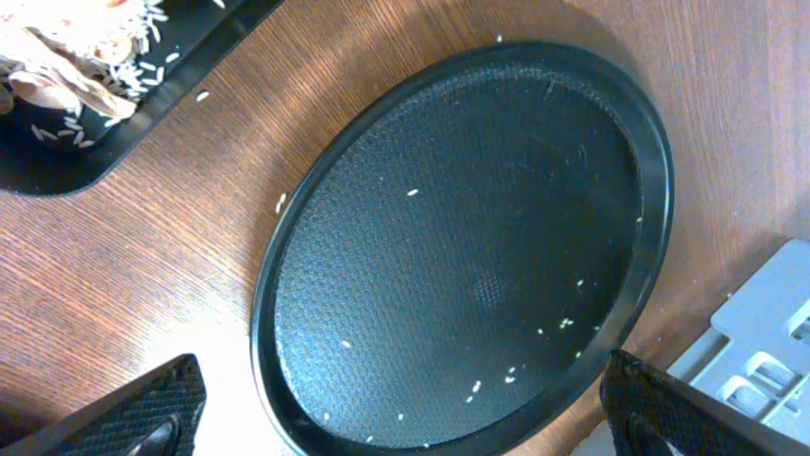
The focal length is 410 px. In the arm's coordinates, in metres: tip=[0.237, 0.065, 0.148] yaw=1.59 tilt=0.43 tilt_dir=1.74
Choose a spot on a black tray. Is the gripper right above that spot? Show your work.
Black tray: at (43, 171)
Going straight down, the gripper lands at: (294, 196)
Gap right in the picture ≈ -0.100 m
Gap up in the picture ≈ 0.025 m
Picture right, in the arm's axes = (cos(yaw), sin(yaw)) = (cos(1.59), sin(1.59)) = (-0.019, 1.000)
Picture up, in the arm's axes = (-sin(yaw), cos(yaw)) = (-1.000, -0.019)
Move = gap right × picture right + gap up × picture up = -0.100 × (-0.019, 1.000) + 0.025 × (-1.000, -0.019) = (-0.023, -0.100) m
New position = tip + move = (0.237, 0.065) + (-0.023, -0.100) = (0.214, -0.035) m
Length of the move = √((-0.023)² + (-0.100)²) = 0.103 m
Lined up (within 0.02 m)? 0.103 ≥ 0.02, so no
